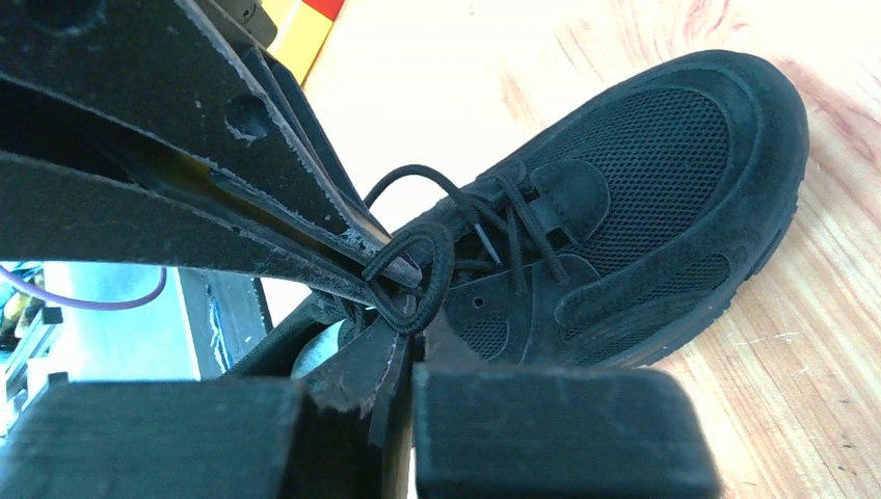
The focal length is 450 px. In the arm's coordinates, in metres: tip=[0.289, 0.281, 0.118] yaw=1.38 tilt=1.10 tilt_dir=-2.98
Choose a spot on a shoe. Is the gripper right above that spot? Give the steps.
Shoe: at (616, 228)
Spot straight below the gripper: (418, 300)
Gap right in the image ≈ 0.057 m
Gap up in the image ≈ 0.023 m
Image right, in the arm's axes = (cos(yaw), sin(yaw)) = (cos(1.38), sin(1.38)) = (0.190, 0.982)
Image up, in the arm's axes = (-sin(yaw), cos(yaw)) = (-0.982, 0.190)
Move = gap right × image right + gap up × image up = 0.057 × (0.190, 0.982) + 0.023 × (-0.982, 0.190) = (-0.012, 0.060) m
Target = tip + move = (0.289, 0.281) + (-0.012, 0.060) = (0.277, 0.341) m
Length of the move = √((-0.012)² + 0.060²) = 0.061 m
Lined up (within 0.02 m)? 0.061 ≥ 0.02, so no
